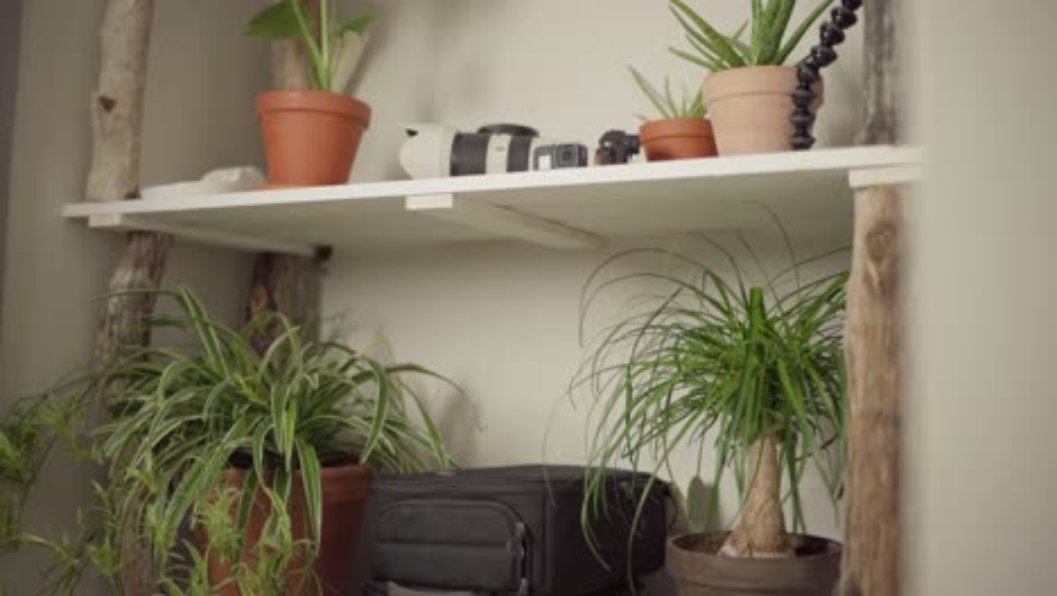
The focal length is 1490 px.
(1) What distance separates the white wall shelf from the camera, in feet?
Solution: 6.9 ft
(2) What's the 3D distance the white wall shelf @ column 525, row 208 to the terracotta pot @ column 753, row 109, in feet?
Solution: 1.2 ft
(3) Compared to the terracotta pot @ column 753, row 109, how much farther from the lens is the point at column 549, row 256, in feet?
Solution: 1.6 ft
(4) Is the point at column 120, row 301 more distant from the camera than 20 ft? True or false?
Solution: false
(5) Estimate, in the real 3D scene, the distance from the point at column 565, row 55 to the point at column 549, row 256. [feet]
Solution: 1.1 ft
(6) How far is the point at column 120, row 301 to the point at column 35, row 244, in feet?
Solution: 0.5 ft
(7) the depth at the point at column 35, row 244, in feet?
Solution: 7.1 ft
